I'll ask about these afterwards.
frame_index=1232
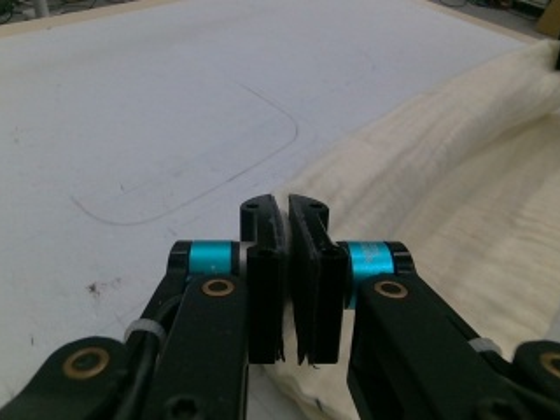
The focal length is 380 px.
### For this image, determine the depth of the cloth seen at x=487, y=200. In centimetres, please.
22.6 cm

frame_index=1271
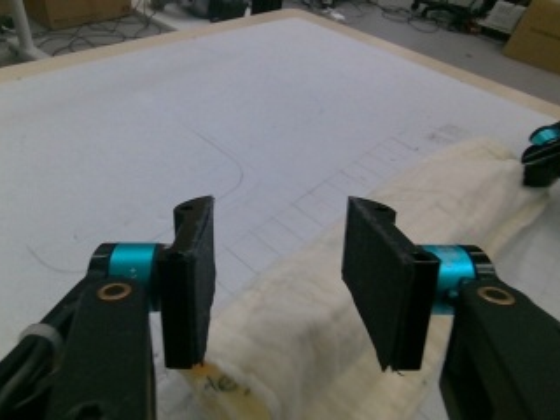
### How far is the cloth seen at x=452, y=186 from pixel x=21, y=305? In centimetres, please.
25.1 cm

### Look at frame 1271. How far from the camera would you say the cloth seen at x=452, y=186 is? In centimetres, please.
24.9 cm

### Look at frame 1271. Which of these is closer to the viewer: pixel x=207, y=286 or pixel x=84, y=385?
pixel x=84, y=385

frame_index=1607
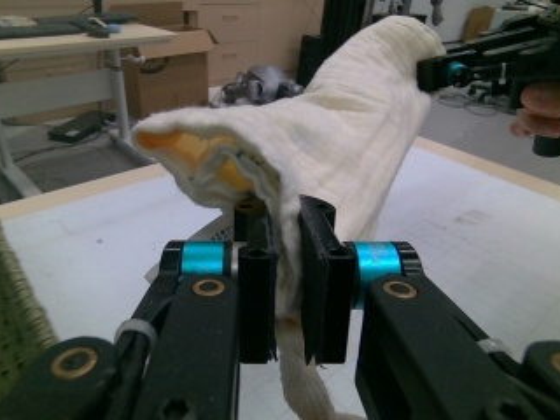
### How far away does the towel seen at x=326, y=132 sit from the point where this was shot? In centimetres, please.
19.0 cm

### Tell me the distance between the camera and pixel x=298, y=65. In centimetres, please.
340.8 cm

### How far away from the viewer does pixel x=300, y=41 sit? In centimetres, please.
343.9 cm

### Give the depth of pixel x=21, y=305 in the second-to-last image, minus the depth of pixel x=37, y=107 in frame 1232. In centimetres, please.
-5.2 cm

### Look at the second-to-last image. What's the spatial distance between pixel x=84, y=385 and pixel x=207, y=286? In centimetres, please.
4.1 cm

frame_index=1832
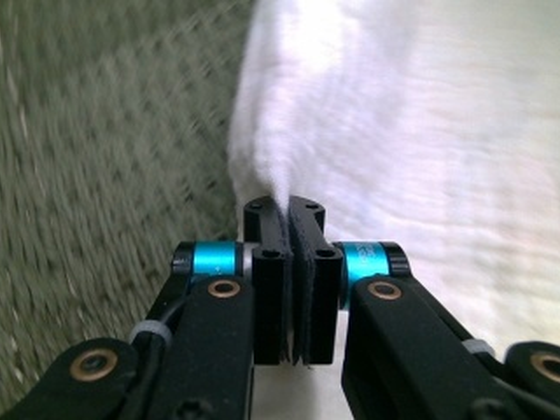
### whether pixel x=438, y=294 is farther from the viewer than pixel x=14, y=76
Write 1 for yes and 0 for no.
0

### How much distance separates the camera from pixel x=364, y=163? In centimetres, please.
14.7 cm

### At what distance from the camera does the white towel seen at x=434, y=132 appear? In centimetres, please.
15.6 cm

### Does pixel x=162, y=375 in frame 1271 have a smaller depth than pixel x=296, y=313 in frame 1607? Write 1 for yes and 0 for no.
0

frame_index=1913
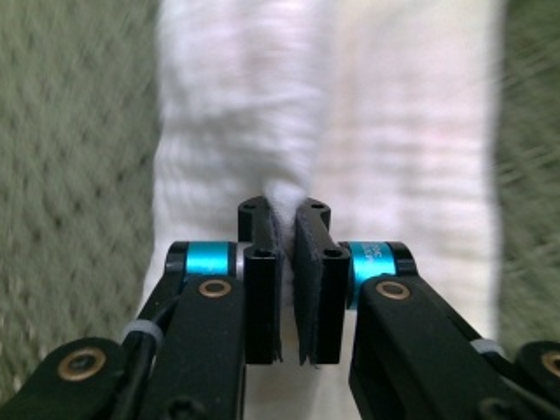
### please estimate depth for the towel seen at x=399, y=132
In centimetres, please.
12.3 cm

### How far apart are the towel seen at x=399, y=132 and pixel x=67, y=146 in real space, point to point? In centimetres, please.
12.1 cm

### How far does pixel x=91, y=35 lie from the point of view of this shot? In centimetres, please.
14.2 cm

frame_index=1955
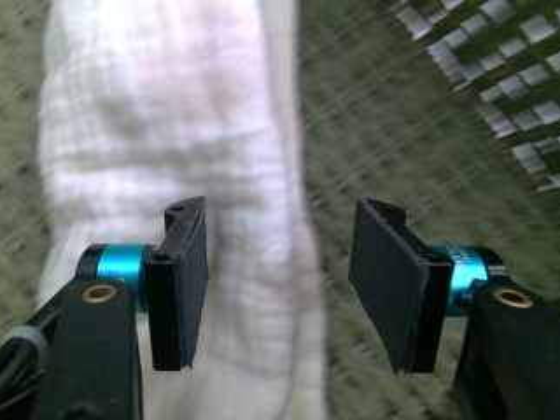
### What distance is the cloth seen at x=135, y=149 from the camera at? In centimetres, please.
12.6 cm

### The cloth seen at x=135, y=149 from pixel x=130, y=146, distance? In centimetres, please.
0.2 cm

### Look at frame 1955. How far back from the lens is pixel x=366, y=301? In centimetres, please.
9.7 cm

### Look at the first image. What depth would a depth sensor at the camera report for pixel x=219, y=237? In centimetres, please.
17.5 cm

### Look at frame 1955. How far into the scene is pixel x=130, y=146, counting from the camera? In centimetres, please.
12.6 cm

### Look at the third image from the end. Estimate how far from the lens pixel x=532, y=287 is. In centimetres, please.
14.2 cm

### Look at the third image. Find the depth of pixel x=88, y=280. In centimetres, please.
32.4 cm

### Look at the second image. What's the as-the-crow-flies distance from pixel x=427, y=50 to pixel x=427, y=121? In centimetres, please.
258.3 cm

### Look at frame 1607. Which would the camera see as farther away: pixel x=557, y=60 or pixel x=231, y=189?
pixel x=557, y=60

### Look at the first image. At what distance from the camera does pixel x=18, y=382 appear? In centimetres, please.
11.7 cm

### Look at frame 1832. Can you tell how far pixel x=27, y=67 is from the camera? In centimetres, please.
17.6 cm

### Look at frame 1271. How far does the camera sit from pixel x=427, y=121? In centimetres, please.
37.6 cm

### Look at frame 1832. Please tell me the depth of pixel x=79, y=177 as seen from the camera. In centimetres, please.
15.9 cm

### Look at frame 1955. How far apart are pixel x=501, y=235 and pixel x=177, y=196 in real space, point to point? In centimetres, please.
12.3 cm

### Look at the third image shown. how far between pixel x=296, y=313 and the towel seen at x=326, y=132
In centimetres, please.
11.3 cm

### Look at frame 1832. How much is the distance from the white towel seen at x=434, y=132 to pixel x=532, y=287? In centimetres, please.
6.6 cm

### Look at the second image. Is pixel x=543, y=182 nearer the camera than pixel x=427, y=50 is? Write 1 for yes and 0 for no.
1

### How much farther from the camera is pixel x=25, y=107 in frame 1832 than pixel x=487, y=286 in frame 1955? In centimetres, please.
9.5 cm

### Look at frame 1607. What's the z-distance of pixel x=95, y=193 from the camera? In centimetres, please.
44.7 cm

